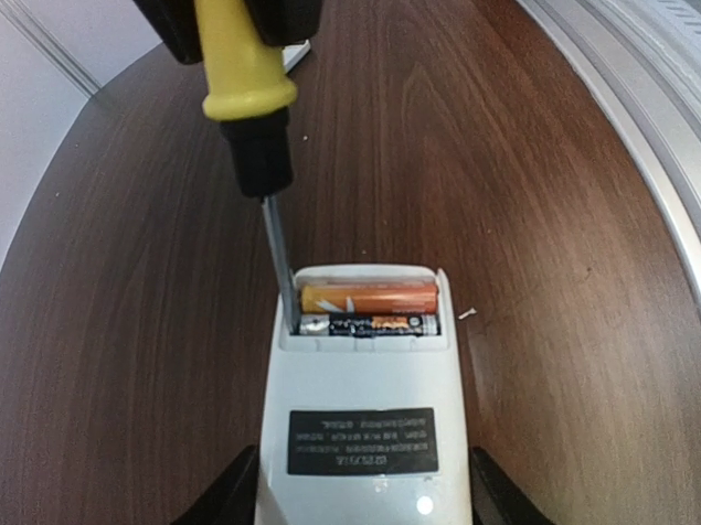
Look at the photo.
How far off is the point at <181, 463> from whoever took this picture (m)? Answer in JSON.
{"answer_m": 0.136}
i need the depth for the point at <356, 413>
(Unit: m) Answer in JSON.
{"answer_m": 0.087}
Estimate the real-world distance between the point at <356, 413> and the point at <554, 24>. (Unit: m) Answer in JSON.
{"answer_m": 0.243}
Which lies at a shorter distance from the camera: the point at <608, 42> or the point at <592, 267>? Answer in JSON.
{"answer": "point at <592, 267>"}
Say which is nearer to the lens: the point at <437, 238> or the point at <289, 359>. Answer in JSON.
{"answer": "point at <289, 359>"}
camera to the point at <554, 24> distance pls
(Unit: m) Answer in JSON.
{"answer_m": 0.177}
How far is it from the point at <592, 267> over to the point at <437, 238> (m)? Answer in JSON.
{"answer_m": 0.060}
